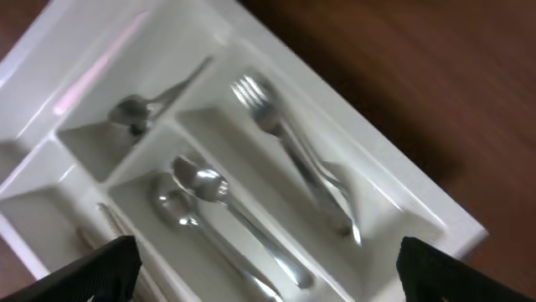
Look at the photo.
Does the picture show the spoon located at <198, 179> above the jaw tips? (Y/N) Y.
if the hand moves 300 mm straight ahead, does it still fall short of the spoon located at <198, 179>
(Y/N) N.
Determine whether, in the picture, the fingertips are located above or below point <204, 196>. Below.
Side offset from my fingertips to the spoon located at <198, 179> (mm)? Left by 72 mm.
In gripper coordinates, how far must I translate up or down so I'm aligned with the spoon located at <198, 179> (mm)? Down by 75 mm.
